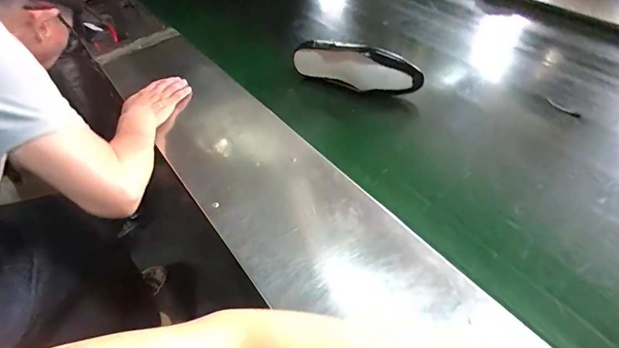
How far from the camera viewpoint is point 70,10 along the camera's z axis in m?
0.705

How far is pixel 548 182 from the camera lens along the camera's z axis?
1.969 feet

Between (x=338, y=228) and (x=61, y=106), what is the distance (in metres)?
0.422

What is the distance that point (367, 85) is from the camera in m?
0.787

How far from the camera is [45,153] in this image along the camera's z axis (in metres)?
0.480

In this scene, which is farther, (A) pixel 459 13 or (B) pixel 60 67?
(B) pixel 60 67

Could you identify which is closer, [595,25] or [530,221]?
[530,221]

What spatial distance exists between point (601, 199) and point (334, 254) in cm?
42.0

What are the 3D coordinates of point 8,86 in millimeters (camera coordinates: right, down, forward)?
(-381, -110, 478)

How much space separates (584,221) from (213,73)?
78.0 centimetres

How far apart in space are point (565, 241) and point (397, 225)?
0.244m

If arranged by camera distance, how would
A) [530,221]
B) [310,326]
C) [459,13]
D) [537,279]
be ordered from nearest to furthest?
1. [310,326]
2. [537,279]
3. [530,221]
4. [459,13]

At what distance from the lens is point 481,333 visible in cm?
44.5

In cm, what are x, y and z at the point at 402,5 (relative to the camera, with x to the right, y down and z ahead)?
(25.6, -46.2, 103.6)

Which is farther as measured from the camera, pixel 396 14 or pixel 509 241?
pixel 396 14

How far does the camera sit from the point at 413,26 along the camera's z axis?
100.9 cm

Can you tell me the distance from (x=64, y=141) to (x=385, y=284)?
453 millimetres

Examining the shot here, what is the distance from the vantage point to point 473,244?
1.796ft

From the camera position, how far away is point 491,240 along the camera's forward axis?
1.797ft

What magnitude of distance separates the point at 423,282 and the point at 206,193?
0.361m

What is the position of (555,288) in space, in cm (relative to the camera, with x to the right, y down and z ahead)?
(32.6, 15.1, 50.0)

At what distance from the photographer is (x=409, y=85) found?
30.55 inches

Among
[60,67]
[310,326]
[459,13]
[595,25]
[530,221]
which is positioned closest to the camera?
[310,326]
